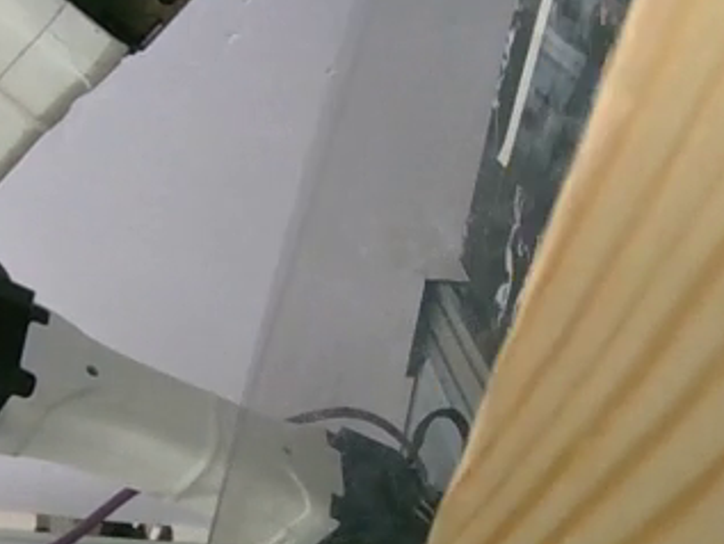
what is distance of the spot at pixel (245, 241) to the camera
33.4 in
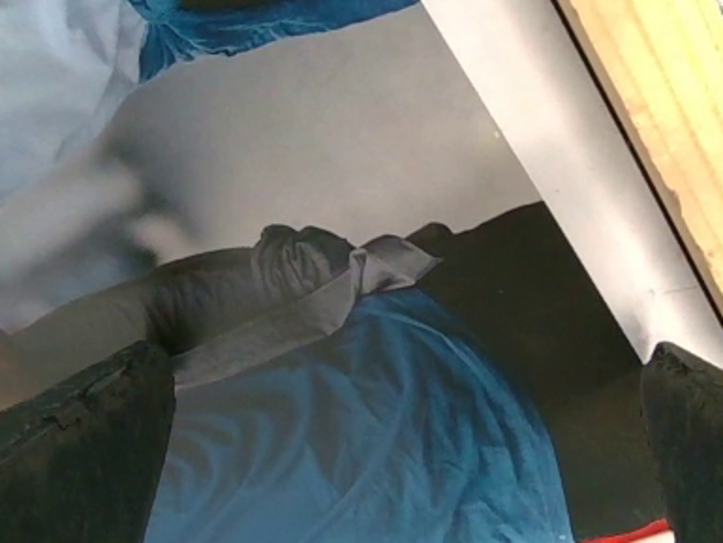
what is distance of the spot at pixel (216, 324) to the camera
5.9 in
